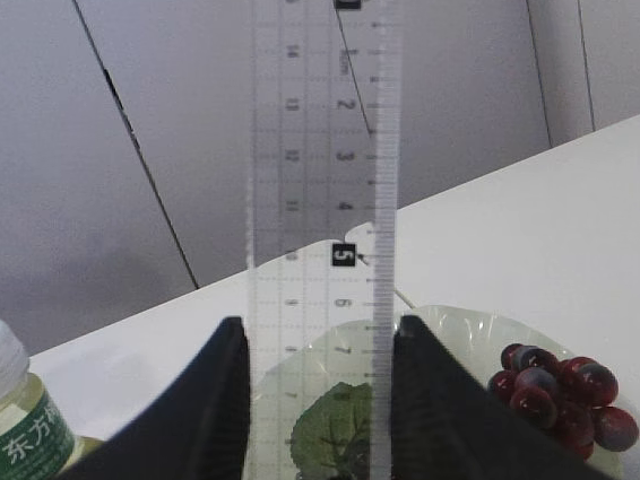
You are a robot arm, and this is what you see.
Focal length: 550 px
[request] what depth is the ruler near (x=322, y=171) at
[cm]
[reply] about 11.7 cm
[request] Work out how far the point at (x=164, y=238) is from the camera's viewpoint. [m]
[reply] about 1.052 m
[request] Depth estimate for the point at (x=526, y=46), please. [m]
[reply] about 1.180 m
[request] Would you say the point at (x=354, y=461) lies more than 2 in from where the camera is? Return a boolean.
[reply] true
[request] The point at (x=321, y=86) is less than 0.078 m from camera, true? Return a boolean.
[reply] false
